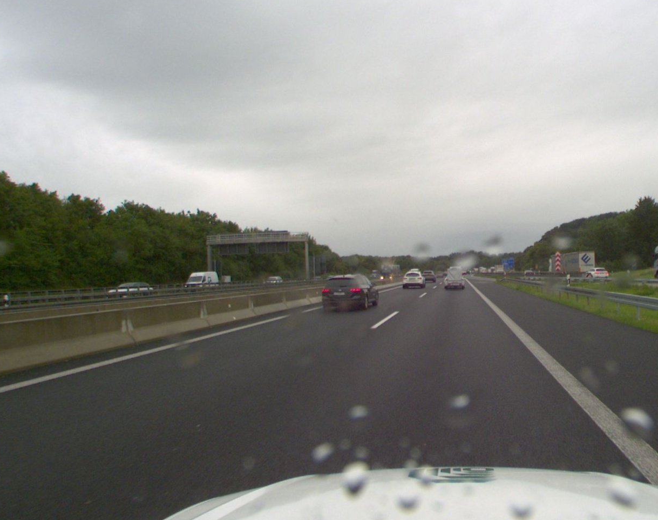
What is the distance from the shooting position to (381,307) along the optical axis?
23167mm

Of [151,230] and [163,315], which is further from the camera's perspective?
[151,230]

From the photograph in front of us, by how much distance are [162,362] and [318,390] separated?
163 inches

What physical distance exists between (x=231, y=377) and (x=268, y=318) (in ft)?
35.5

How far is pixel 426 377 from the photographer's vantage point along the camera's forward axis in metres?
7.44

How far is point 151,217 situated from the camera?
87.7 meters

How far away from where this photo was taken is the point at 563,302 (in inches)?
878

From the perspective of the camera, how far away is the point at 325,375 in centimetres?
806

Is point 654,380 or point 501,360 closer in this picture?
point 654,380

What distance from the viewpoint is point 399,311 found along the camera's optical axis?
20.2 metres

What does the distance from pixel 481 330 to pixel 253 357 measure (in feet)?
19.5

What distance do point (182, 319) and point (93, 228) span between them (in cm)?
6949

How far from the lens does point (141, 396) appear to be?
720cm

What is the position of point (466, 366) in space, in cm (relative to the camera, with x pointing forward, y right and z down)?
(806, 223, 168)

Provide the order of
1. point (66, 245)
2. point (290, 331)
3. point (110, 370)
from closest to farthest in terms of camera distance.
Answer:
point (110, 370) → point (290, 331) → point (66, 245)

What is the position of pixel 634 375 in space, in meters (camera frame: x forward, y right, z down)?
(6.67, 4.34, 1.63)

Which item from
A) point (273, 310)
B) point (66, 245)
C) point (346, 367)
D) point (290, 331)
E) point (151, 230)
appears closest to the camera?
point (346, 367)

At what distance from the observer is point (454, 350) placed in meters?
9.64

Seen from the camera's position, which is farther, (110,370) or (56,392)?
(110,370)

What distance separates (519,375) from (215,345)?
7160 millimetres

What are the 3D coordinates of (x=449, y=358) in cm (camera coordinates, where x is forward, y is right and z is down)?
(886, 214, 170)

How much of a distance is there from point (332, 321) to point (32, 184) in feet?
213

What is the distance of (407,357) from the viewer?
365 inches
